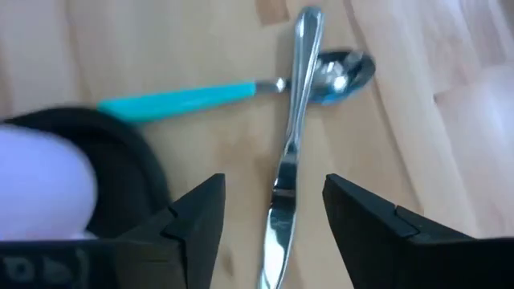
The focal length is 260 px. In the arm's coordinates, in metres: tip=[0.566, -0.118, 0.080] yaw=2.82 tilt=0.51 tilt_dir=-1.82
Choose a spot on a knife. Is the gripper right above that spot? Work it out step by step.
Knife: pixel (287, 173)
Where the gripper would land: (275, 186)
Offset right in the image ≈ 0.009 m
Offset up in the image ≈ 0.009 m
Image right, in the arm's axes = (cos(yaw), sin(yaw)) = (cos(2.82), sin(2.82)) = (-0.949, 0.316)
Image up, in the arm's axes = (-sin(yaw), cos(yaw)) = (-0.316, -0.949)
Move = offset right · image right + offset up · image up = 0.009 · (-0.949, 0.316) + 0.009 · (-0.316, -0.949) = (-0.011, -0.006) m
New position = tip + move = (0.566, -0.118) + (-0.011, -0.006) = (0.555, -0.124) m
Distance to move = √((-0.011)² + (-0.006)²) = 0.013 m
Lined up (within 0.02 m)? 0.013 < 0.02, so yes
